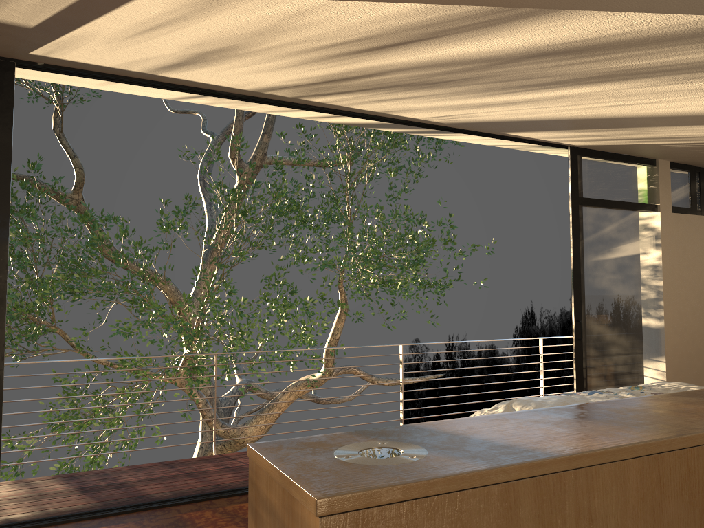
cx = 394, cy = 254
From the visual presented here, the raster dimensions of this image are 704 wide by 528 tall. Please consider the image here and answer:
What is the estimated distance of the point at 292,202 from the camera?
8214 mm

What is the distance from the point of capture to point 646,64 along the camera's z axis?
2.49 metres

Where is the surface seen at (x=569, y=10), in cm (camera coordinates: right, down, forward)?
(56, -78, 193)

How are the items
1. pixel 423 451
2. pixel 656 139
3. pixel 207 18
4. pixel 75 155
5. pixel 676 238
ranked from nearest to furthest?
pixel 423 451, pixel 207 18, pixel 656 139, pixel 676 238, pixel 75 155

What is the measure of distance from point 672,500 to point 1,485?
169 inches

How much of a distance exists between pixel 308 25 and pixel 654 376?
465 cm

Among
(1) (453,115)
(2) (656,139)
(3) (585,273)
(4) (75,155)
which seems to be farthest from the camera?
(4) (75,155)

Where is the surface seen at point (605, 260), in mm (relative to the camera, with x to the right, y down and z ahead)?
(1845, 52, 5318)

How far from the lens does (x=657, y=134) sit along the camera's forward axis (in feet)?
13.9

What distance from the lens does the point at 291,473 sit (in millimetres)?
806

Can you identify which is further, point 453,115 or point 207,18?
point 453,115

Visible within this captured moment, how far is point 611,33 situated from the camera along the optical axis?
212 centimetres

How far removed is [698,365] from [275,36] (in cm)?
510

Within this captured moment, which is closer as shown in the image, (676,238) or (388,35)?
(388,35)

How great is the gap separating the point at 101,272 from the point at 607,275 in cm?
567

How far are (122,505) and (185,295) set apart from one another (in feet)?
11.5

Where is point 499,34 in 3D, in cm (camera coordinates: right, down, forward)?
(39, -81, 223)

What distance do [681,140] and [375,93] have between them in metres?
2.40

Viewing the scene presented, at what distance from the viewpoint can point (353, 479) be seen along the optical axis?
30.6 inches

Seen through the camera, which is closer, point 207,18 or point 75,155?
point 207,18

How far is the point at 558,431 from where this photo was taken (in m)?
1.05

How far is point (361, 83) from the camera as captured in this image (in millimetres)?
3263

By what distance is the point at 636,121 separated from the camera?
149 inches
